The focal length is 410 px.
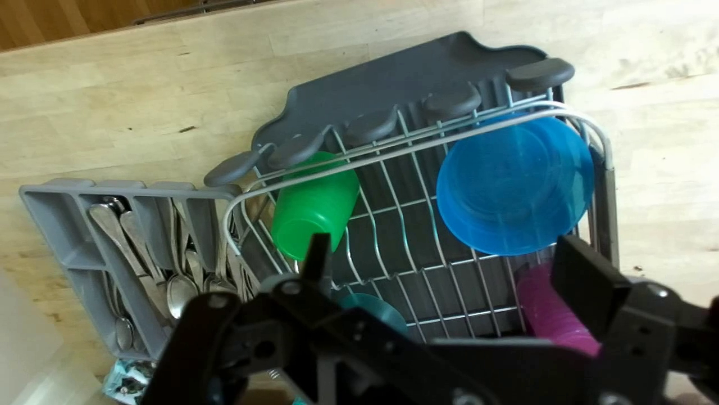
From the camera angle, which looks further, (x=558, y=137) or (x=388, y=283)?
(x=388, y=283)

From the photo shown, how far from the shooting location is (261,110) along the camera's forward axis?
1.402ft

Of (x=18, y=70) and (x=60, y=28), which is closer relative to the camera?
(x=18, y=70)

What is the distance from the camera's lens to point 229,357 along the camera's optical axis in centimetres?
9.7

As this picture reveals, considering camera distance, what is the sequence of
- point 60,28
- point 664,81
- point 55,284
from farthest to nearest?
point 60,28, point 55,284, point 664,81

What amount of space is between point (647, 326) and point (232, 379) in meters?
0.101

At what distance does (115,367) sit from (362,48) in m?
0.629

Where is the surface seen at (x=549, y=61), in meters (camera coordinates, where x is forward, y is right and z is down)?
(0.329, 0.149, -0.114)

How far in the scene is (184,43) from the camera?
39.7 centimetres

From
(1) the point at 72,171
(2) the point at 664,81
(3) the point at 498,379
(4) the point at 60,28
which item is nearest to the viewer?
(3) the point at 498,379

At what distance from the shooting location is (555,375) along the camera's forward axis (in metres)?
0.086

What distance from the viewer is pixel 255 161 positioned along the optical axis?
0.361 meters

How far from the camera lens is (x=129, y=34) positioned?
1.304ft

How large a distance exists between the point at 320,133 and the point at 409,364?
31.1 centimetres

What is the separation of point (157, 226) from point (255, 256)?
0.126 meters

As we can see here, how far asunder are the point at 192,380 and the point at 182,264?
49.2 cm

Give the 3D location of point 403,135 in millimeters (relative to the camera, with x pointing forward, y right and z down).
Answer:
(371, 37, -62)

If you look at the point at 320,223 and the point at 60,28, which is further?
the point at 60,28

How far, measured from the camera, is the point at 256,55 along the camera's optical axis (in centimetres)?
39.6

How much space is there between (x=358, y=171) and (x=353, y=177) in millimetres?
23

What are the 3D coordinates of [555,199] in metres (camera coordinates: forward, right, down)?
(0.371, 0.174, -0.004)

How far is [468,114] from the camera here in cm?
35.5

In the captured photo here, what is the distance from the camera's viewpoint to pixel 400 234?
1.513ft
